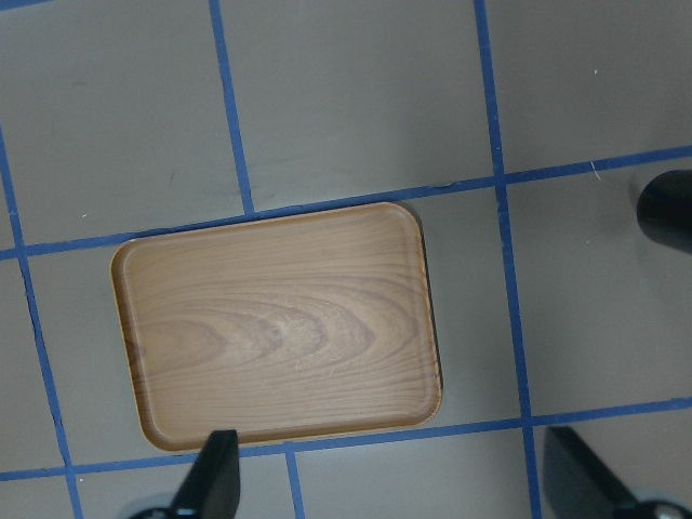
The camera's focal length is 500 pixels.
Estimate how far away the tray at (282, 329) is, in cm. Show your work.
True span ≈ 31.3 cm
Opposite edges: (127, 352), (431, 309)
Apparent span = sqrt((431 - 127)^2 + (352 - 309)^2) = 307 px
Distance = focal length * true span / apparent span = 500 * 31.3 / 307 = 51.0 cm
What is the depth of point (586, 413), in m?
0.493
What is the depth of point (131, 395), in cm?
52.1
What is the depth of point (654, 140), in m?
0.458
